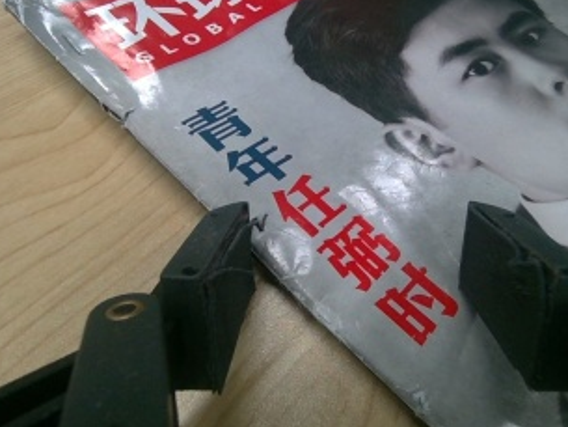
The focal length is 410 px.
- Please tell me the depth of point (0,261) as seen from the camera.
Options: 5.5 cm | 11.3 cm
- 11.3 cm
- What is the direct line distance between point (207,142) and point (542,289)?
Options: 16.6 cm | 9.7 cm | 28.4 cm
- 9.7 cm
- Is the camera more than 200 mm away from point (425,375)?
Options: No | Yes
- No
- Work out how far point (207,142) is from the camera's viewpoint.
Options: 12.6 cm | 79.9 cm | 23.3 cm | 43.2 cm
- 12.6 cm
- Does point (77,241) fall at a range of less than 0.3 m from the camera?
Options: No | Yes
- Yes
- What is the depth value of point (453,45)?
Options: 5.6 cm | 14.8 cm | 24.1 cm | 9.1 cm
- 14.8 cm
